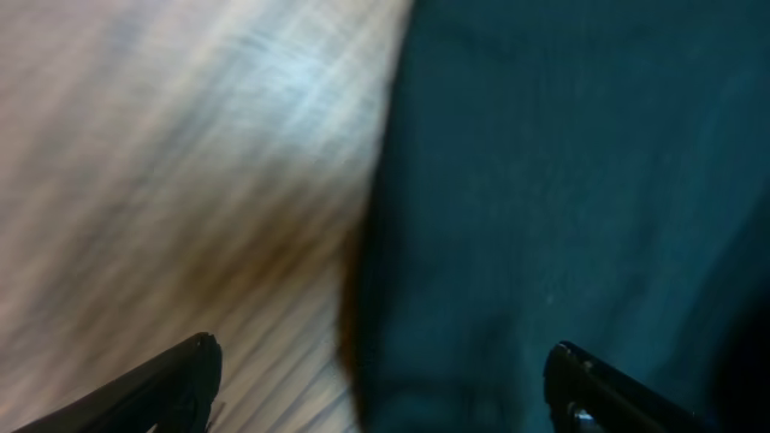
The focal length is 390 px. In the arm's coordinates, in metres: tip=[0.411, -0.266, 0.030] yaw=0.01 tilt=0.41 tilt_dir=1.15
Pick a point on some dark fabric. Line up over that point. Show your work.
Dark fabric: at (568, 223)
Going straight down, the gripper lands at: (363, 310)
Offset right in the picture ~ 0.074 m
Offset up in the picture ~ 0.028 m
Picture right, in the arm's axes = (cos(yaw), sin(yaw)) = (cos(0.01), sin(0.01)) = (1.000, 0.010)
Picture up, in the arm's axes = (-sin(yaw), cos(yaw)) = (-0.010, 1.000)
Move = offset right * picture right + offset up * picture up = 0.074 * (1.000, 0.010) + 0.028 * (-0.010, 1.000) = (0.074, 0.029) m
New position = tip + move = (0.411, -0.266) + (0.074, 0.029) = (0.485, -0.237) m
Distance to move = sqrt(0.074**2 + 0.029**2) = 0.079 m
Lined up before the move (within 0.02 m)? 0.079 >= 0.02, so no
